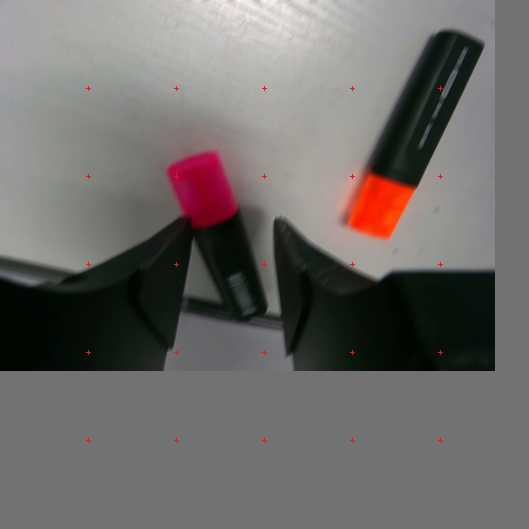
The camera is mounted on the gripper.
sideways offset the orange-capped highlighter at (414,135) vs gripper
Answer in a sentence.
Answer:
To be in line with the orange-capped highlighter at (414,135), the fingertips should slide 90mm to the right.
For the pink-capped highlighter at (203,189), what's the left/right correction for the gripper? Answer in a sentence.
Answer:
The TCP must translate sideways to align with the pink-capped highlighter at (203,189), by 13mm to the left.
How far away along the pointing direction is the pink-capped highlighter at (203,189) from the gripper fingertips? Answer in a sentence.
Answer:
In the gripper's forward direction, the gap from the tips to the pink-capped highlighter at (203,189) measures 9mm.
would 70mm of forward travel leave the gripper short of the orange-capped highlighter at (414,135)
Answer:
nope
